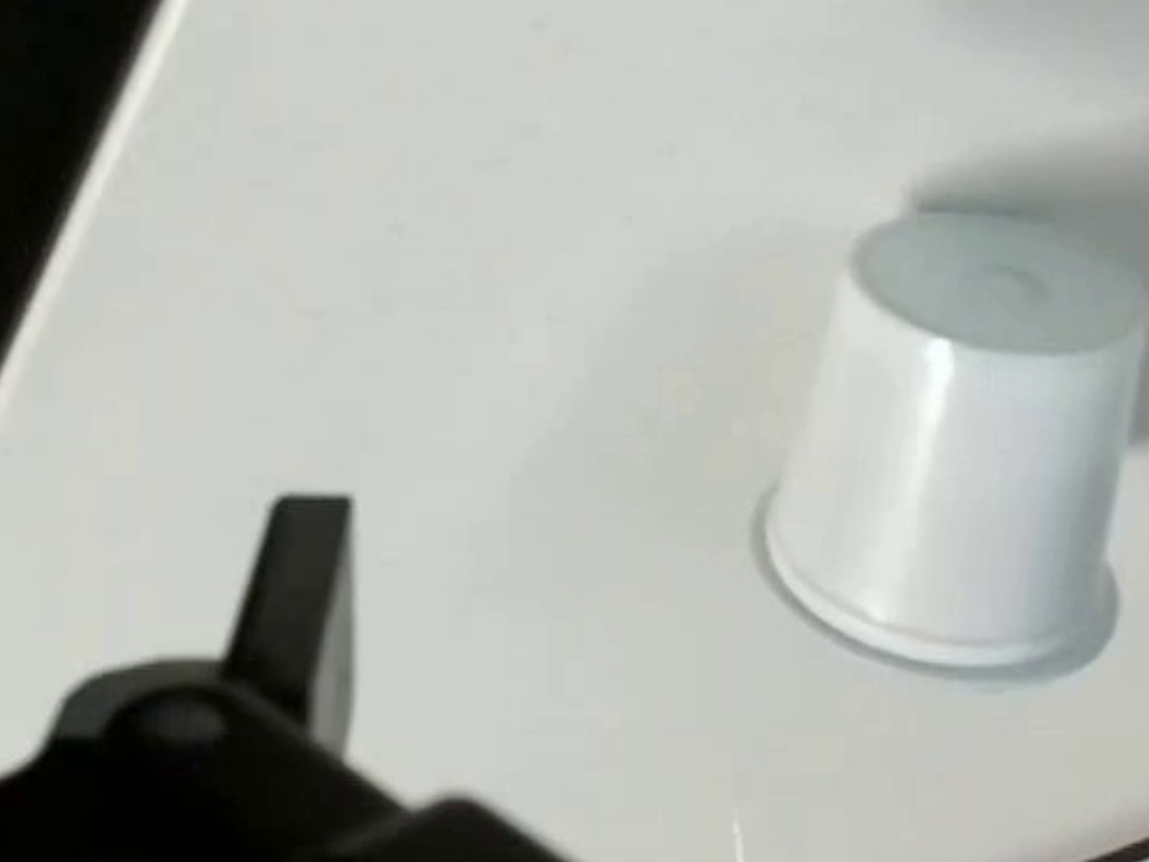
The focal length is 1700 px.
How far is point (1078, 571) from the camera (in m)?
0.21
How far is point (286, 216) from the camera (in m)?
0.23
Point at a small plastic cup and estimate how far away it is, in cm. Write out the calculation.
Pixel: (955, 487)
Edge pixels: (925, 666), (983, 215)
Size in pixels = √((983 - 925)² + (666 - 215)²) = 455 px
Real size ≈ 6.0 cm
Depth = focal length · real size / size in pixels = 1700 · 6.0 / 455 = 22.4 cm
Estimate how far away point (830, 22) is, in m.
0.21
